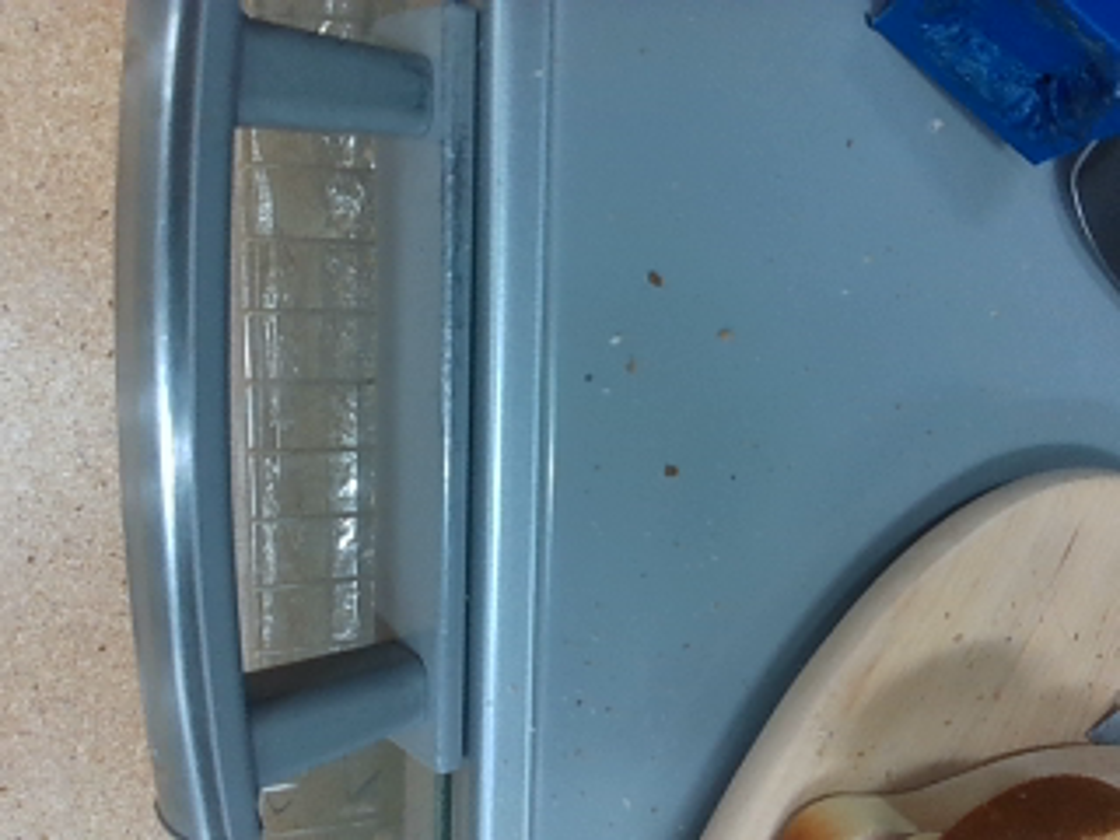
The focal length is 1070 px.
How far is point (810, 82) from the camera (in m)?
0.19
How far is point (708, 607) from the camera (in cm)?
20.0
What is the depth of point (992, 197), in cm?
20.6
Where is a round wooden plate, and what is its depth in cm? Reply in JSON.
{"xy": [978, 656], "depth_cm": 20.5}
